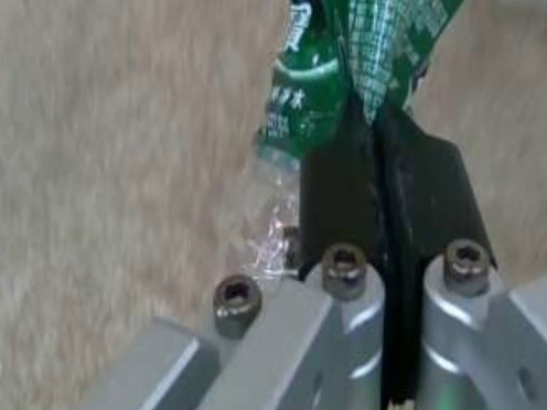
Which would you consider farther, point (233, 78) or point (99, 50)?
point (99, 50)

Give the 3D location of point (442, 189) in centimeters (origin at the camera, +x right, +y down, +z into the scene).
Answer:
(3.6, -0.3, 11.1)

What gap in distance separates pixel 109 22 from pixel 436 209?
0.31 m

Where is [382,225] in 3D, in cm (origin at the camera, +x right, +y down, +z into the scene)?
(2.2, 0.3, 10.7)

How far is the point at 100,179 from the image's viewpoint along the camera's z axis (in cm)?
32.6

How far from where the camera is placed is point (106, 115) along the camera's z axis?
338 millimetres

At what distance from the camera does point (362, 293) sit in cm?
9.4

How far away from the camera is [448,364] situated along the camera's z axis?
0.09m

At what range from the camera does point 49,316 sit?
31.7 centimetres

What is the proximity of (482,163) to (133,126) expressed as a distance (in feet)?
0.67

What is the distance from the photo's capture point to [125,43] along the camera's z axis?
0.35 m

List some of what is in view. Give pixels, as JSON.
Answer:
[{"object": "clear bottle", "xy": [365, 11]}]

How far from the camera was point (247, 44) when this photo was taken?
0.954 ft

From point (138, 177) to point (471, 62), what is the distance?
0.19m

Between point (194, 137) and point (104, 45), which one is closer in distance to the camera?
point (194, 137)

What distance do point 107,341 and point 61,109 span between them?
0.14m

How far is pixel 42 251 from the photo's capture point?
13.18 inches

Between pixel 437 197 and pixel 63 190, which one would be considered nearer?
pixel 437 197
